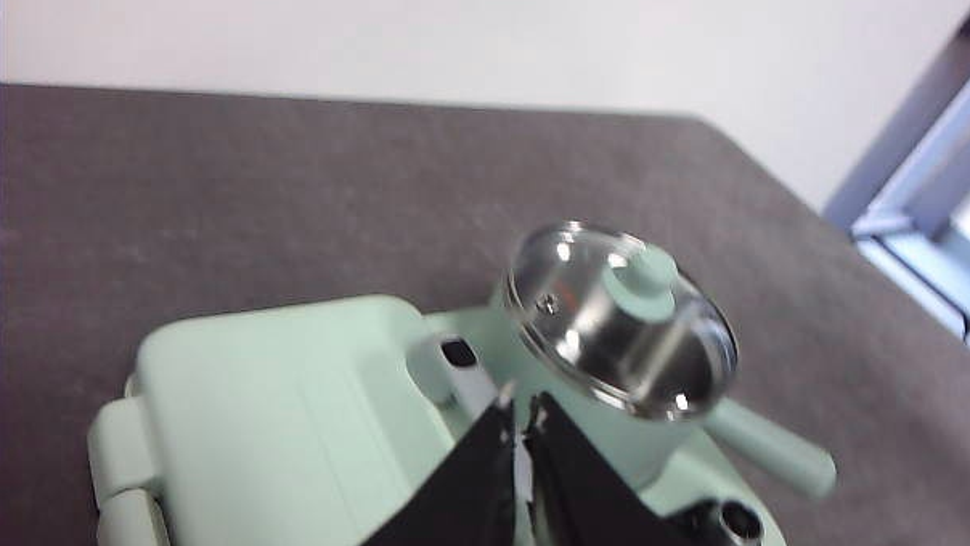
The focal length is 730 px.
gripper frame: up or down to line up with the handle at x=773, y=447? down
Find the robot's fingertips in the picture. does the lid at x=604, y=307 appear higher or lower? higher
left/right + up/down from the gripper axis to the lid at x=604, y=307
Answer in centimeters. right 4.9cm, down 12.1cm
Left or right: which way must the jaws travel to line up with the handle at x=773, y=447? right
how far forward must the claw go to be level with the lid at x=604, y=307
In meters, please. approx. 0.297m
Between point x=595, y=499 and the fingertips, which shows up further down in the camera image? point x=595, y=499
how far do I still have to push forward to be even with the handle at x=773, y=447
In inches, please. approx. 11.0in
